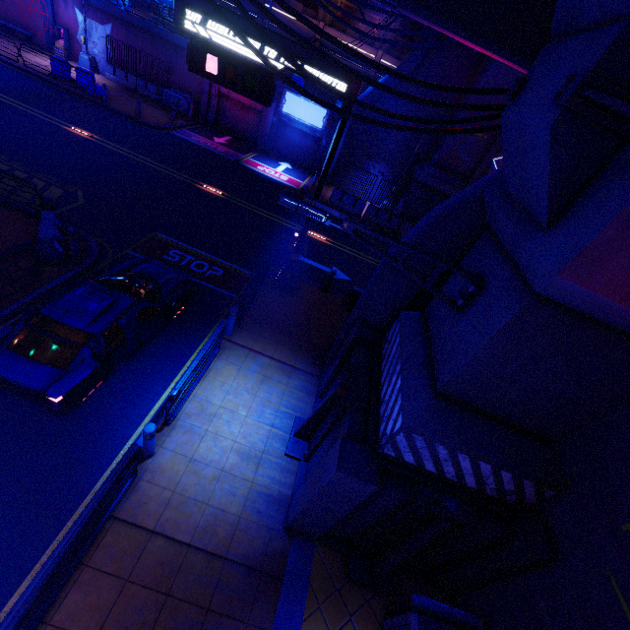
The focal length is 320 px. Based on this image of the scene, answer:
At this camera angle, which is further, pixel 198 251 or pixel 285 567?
pixel 198 251

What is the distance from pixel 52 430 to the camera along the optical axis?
255 inches

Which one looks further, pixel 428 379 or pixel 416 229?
pixel 416 229

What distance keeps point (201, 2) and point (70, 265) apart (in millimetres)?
8102

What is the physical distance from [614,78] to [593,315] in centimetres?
221

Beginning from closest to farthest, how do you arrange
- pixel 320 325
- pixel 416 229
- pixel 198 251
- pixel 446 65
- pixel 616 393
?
pixel 616 393 → pixel 416 229 → pixel 320 325 → pixel 198 251 → pixel 446 65

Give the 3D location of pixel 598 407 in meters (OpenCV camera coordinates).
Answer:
(3.84, 1.25, 4.27)

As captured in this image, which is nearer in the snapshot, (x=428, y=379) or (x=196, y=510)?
(x=428, y=379)

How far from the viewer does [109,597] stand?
194 inches

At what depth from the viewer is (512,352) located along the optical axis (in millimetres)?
4043

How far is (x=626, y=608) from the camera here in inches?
158

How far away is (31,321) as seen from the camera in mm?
6336

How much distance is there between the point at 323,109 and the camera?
23.4 m

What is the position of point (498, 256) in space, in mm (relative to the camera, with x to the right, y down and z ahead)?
(2650, -845, 4547)

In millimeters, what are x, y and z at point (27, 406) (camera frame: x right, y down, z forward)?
(-6056, 1915, 6625)

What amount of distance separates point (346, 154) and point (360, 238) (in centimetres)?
2199

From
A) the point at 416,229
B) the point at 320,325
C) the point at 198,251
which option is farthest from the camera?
the point at 198,251

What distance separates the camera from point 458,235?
20.2 ft

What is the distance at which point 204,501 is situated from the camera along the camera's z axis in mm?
6312

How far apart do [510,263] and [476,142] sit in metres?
19.3

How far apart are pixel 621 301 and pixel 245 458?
7047 millimetres

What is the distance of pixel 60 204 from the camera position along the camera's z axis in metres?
11.9

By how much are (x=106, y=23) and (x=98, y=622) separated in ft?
113
